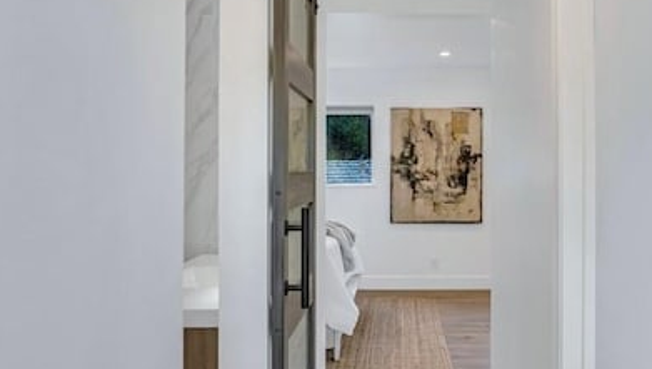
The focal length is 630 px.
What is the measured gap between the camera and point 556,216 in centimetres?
191

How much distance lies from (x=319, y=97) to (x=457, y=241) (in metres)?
4.69

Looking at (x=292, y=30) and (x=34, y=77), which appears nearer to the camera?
(x=34, y=77)

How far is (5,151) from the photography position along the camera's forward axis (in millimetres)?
703

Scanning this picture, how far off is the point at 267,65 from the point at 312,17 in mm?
738

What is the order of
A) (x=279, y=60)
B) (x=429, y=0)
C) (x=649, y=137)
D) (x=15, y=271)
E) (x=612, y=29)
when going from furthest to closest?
(x=429, y=0)
(x=279, y=60)
(x=612, y=29)
(x=649, y=137)
(x=15, y=271)

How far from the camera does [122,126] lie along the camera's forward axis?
3.15 ft

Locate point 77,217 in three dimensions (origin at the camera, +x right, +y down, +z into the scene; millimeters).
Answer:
(-307, 44, 831)

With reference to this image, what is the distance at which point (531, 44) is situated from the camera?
2.38 meters

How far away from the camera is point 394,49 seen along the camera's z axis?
6.25 metres

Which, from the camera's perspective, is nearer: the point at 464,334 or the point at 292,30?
the point at 292,30

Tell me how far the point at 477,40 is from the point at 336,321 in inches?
119

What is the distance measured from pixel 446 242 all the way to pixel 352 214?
1.18 meters

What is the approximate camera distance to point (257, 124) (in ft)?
6.35

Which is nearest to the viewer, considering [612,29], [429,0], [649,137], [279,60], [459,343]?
[649,137]

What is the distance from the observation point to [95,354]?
856 millimetres

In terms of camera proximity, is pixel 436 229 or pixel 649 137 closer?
pixel 649 137

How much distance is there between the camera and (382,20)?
508 centimetres

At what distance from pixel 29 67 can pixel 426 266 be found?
22.9ft

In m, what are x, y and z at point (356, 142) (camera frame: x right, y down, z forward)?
(0.37, -0.50, 7.56)

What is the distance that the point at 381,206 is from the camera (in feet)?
24.7

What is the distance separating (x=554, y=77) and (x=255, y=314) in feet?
3.97

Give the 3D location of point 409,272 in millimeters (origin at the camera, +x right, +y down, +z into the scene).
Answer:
(1017, 1074, 7485)
